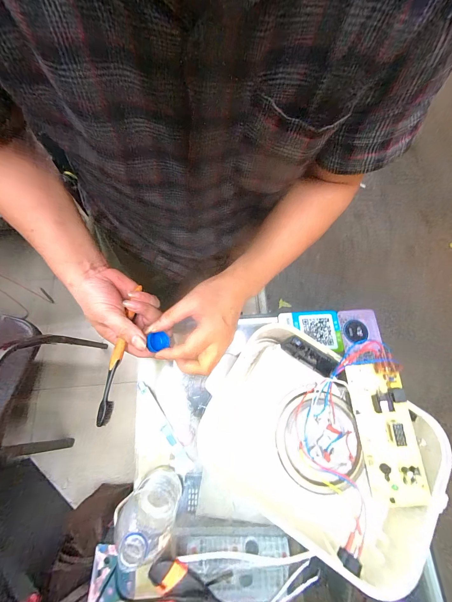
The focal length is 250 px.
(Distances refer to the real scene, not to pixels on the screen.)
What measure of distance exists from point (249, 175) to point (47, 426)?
1.593m

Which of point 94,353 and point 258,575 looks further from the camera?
point 94,353

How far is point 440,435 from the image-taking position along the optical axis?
14.68 inches

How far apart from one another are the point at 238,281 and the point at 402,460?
343 mm

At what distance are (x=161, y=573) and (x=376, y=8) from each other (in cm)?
66.5

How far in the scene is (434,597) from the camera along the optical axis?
1.295ft

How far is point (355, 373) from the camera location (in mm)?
388

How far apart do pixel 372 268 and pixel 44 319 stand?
210.0 centimetres

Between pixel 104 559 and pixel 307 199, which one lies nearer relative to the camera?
pixel 307 199

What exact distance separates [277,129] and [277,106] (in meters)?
0.018

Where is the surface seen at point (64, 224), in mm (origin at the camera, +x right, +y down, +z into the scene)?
(-219, -103, 342)

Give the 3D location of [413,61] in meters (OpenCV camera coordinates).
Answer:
(0.154, -0.196, 0.207)

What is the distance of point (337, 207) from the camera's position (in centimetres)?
37.0

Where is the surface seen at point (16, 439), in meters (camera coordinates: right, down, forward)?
(-1.026, 0.679, 1.239)

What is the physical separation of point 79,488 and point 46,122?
1459 millimetres

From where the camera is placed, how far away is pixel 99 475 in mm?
1193

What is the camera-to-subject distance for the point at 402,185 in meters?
1.852

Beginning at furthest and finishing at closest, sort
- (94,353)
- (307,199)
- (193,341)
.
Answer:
(94,353) → (307,199) → (193,341)

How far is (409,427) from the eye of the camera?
14.21 inches

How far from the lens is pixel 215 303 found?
0.317m

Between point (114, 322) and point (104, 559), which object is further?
point (104, 559)

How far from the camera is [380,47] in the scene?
0.193 m

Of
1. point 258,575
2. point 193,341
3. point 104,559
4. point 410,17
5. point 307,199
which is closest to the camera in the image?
point 410,17
